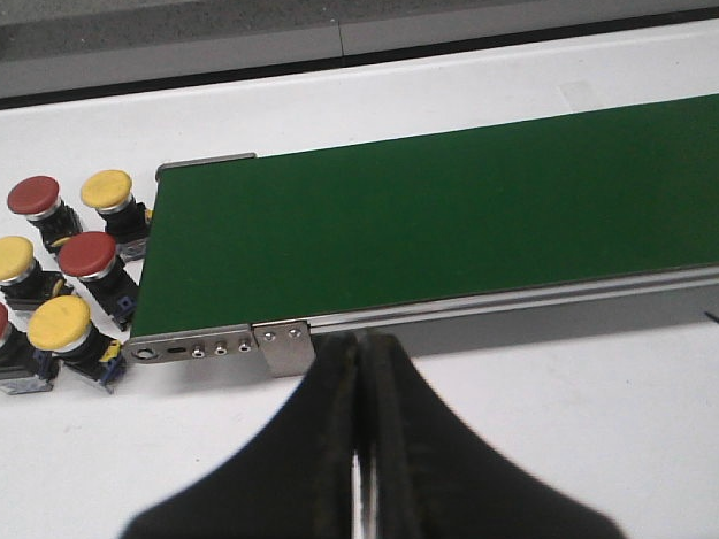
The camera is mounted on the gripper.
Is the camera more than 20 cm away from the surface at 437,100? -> yes
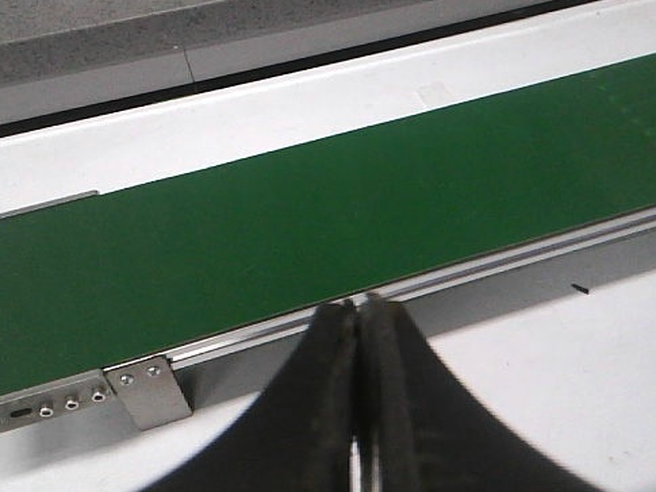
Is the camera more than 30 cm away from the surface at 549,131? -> yes
